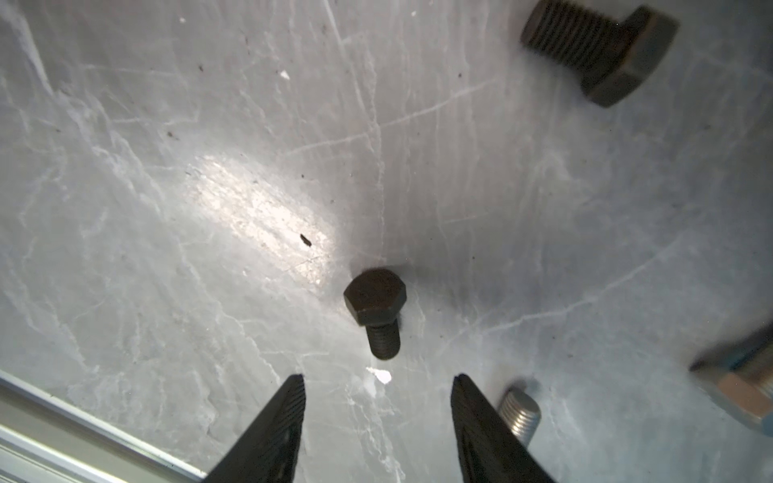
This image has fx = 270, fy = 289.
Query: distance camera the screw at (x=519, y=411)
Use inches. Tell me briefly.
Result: Estimated at 5 in.
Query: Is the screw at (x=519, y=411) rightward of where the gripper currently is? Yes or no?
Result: Yes.
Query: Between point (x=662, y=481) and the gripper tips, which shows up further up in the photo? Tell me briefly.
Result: The gripper tips are further up in the photo.
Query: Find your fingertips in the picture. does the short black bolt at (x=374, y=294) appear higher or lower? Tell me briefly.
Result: In the picture, the short black bolt at (x=374, y=294) appears higher than the fingertips.
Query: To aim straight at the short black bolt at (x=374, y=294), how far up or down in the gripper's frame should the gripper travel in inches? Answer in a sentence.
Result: It's 1 in up.
